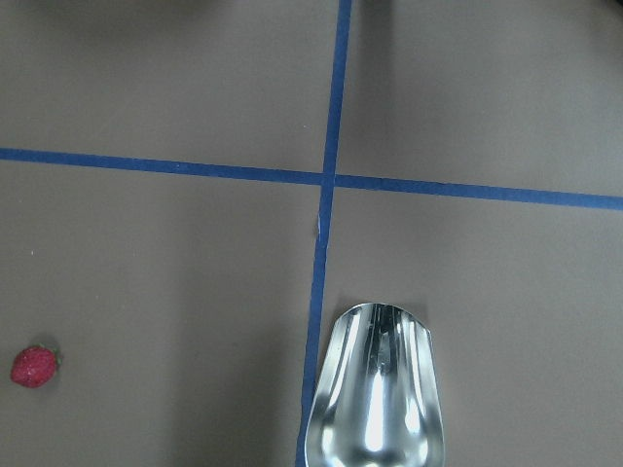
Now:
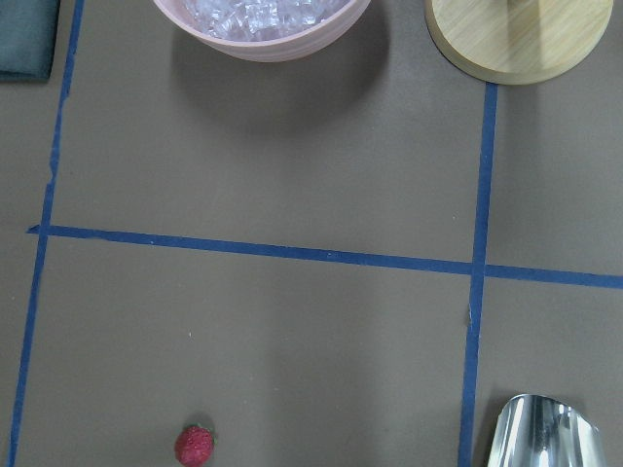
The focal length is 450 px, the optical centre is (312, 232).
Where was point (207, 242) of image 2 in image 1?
[49, 154]
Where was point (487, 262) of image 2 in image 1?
[337, 172]
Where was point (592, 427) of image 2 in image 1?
[428, 333]
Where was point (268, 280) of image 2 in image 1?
[113, 194]
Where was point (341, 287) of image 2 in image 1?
[190, 200]
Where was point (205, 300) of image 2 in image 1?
[48, 216]
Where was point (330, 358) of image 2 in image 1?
[178, 273]
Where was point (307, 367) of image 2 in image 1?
[154, 283]
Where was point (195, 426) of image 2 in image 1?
[36, 346]
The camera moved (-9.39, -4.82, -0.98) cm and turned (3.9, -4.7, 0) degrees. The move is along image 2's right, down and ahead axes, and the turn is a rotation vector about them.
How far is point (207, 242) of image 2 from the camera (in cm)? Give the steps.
Same point in image 1: (49, 154)
Lens distortion: small
Without the rotation = (49, 154) rotated by (-3.9, 4.7, 0) degrees = (98, 188)
Parallax in x = 98 - 207 = -109 px
Pixels from centre = 98 - 312 = -214 px
Depth = (focal length * move right - pixels from centre * move ahead) / parallax = (450 * (-9.39) - (-214) * (-0.98)) / (-109) = (-4225.5 - 209.72) / (-109) = -4435.22 / (-109) = 40.7 cm
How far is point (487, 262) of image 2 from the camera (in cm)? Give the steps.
Same point in image 1: (337, 172)
Lens distortion: small
Without the rotation = (337, 172) rotated by (-3.9, 4.7, 0) degrees = (374, 203)
Parallax in x = 374 - 487 = -113 px
Pixels from centre = 374 - 312 = 62 px
Depth = (focal length * move right - pixels from centre * move ahead) / parallax = (450 * (-9.39) - 62 * (-0.98)) / (-113) = (-4225.5 - (-60.76)) / (-113) = -4164.74 / (-113) = 36.9 cm
